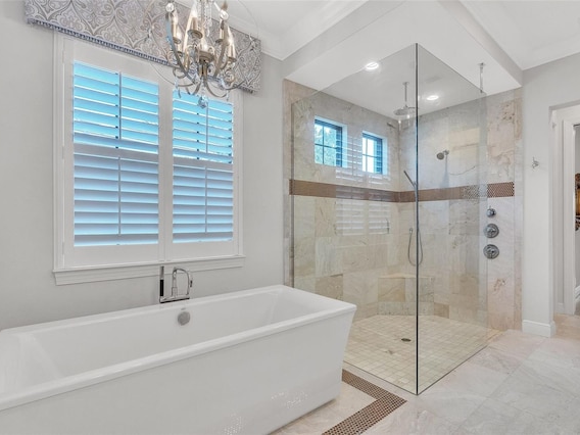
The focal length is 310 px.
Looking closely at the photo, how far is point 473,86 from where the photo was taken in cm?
279

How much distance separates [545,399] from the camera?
1.87 m

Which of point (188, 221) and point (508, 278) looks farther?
point (508, 278)

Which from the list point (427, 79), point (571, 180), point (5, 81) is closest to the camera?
point (5, 81)

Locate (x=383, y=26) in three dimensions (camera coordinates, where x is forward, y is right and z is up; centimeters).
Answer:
(216, 66, 135)

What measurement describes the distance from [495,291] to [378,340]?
1441 millimetres

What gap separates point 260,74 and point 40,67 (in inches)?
62.7

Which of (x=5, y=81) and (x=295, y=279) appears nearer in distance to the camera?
(x=5, y=81)

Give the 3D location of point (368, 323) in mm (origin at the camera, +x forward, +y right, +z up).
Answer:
(3226, 828, -1116)

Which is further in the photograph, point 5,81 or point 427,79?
point 427,79

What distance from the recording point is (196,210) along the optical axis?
2457 millimetres

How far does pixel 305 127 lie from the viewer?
311cm

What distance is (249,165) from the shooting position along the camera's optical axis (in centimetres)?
278

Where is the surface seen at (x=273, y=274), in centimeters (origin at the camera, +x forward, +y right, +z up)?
(295, -16, -54)

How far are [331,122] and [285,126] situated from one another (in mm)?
493

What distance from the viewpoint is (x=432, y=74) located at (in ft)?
7.74

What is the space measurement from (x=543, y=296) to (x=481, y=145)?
1573mm

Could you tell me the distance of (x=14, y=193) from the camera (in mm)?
1822

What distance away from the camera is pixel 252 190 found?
9.19ft

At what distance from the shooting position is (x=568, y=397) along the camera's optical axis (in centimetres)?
188

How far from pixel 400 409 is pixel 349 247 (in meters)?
1.67

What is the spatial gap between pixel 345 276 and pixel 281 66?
221 cm

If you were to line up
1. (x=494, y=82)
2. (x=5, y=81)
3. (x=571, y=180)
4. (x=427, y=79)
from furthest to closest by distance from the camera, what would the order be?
1. (x=571, y=180)
2. (x=494, y=82)
3. (x=427, y=79)
4. (x=5, y=81)
